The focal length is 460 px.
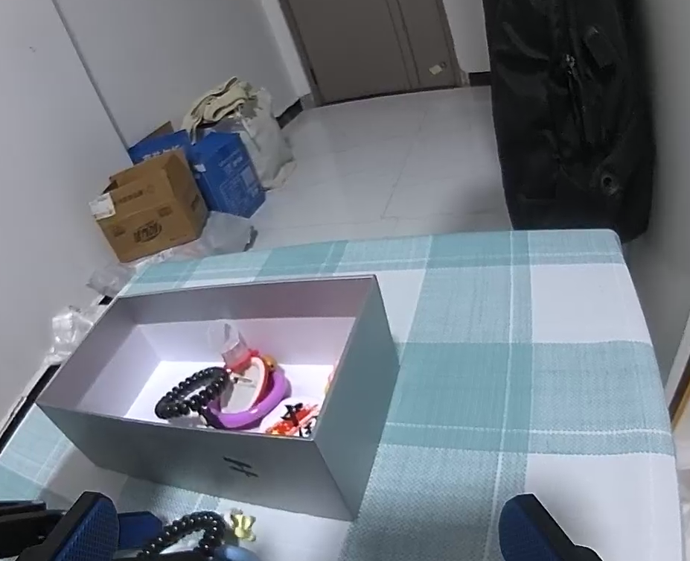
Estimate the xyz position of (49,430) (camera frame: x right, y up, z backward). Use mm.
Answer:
(-223, -105, -280)

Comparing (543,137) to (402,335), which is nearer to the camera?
(402,335)

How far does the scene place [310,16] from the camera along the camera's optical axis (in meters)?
2.238

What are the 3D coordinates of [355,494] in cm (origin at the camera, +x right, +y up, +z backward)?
(0.5, -9.0, -17.9)

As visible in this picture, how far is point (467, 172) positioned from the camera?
4.608 feet

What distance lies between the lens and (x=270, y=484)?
0.176m

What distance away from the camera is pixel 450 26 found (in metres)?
2.086

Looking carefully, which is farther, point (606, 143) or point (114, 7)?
point (114, 7)

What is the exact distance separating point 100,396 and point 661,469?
0.317 m

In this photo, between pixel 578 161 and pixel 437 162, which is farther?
pixel 437 162

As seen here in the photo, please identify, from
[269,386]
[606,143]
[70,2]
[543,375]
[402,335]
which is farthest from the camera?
[70,2]

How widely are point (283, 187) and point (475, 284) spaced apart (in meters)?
1.444

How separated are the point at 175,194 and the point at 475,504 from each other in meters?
1.126

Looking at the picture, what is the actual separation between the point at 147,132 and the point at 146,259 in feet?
1.758

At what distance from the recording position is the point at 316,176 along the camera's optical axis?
1657mm

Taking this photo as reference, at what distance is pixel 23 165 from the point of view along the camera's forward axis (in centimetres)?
97.5

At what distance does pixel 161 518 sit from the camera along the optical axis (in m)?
0.202

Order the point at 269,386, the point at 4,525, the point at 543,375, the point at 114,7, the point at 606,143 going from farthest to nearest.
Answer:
the point at 114,7
the point at 606,143
the point at 269,386
the point at 543,375
the point at 4,525

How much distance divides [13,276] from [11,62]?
604 mm

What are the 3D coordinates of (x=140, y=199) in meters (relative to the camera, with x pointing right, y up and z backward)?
(-0.530, 0.231, -1.119)

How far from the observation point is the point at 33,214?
1.008 metres

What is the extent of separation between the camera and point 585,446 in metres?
0.178

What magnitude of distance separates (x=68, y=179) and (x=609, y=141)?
1.274 meters
